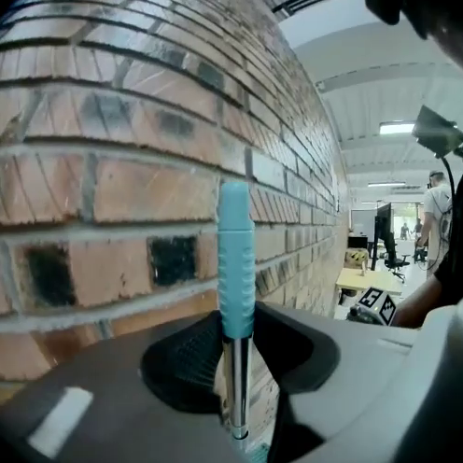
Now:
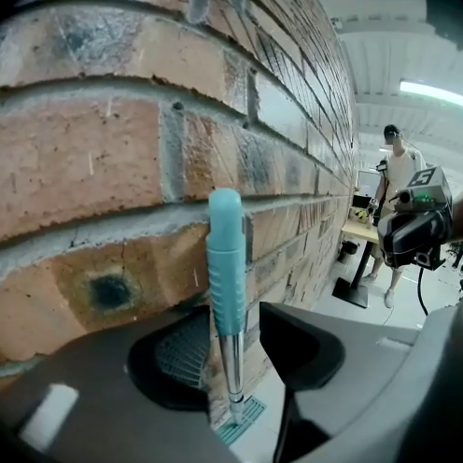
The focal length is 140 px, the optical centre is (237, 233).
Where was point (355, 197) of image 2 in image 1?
[350, 238]
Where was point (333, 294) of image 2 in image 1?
hidden
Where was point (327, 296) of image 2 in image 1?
hidden
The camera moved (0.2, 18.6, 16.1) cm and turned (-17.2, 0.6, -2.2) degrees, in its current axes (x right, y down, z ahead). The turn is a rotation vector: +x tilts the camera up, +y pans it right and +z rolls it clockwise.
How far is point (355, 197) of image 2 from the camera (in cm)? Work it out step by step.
Match in image 1: (350, 238)
Lens distortion: too large to triangulate
Depth by eye ≈ 231.8 cm
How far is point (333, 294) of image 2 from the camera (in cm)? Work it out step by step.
Match in image 1: hidden, so can't triangulate
Depth by eye ≈ 121.7 cm
